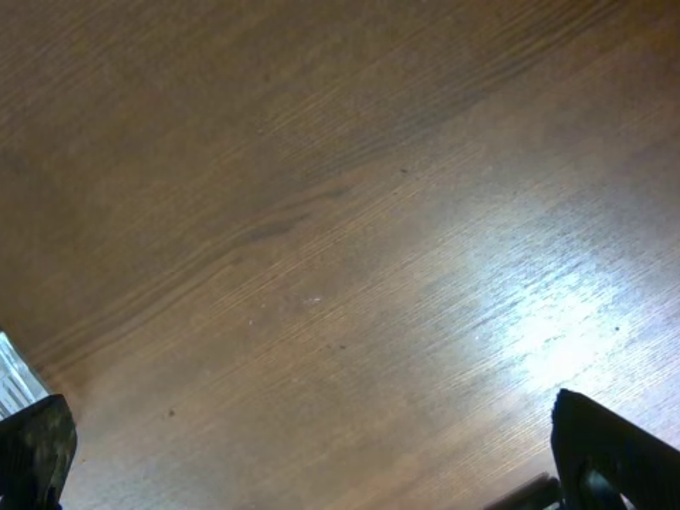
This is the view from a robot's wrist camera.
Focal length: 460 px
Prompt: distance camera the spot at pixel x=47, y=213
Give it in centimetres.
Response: 32.4 cm

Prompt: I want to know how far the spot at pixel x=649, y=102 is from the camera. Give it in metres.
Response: 0.363 m

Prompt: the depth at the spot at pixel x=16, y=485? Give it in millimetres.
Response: 66 mm

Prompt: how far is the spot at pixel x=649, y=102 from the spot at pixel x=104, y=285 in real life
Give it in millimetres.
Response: 435 mm

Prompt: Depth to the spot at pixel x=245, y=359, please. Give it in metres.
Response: 0.367 m

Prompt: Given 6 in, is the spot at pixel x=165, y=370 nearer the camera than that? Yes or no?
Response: no

